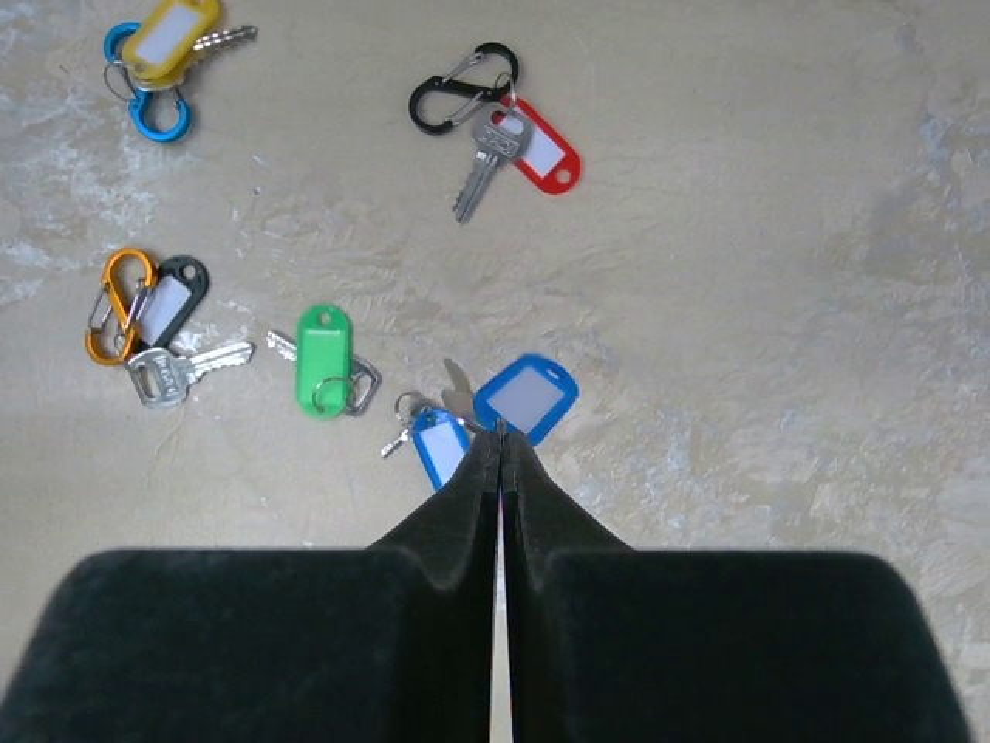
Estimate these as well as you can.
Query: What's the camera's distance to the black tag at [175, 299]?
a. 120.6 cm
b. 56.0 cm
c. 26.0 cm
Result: c. 26.0 cm
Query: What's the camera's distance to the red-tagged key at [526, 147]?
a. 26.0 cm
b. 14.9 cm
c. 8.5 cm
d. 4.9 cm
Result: a. 26.0 cm
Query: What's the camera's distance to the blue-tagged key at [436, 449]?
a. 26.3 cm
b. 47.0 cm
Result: a. 26.3 cm
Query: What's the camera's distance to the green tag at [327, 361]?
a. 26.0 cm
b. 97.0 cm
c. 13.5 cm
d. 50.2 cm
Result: a. 26.0 cm
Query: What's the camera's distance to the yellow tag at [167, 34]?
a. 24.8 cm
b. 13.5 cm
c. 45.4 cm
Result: a. 24.8 cm
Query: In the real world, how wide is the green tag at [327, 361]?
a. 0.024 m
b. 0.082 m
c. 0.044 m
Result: a. 0.024 m
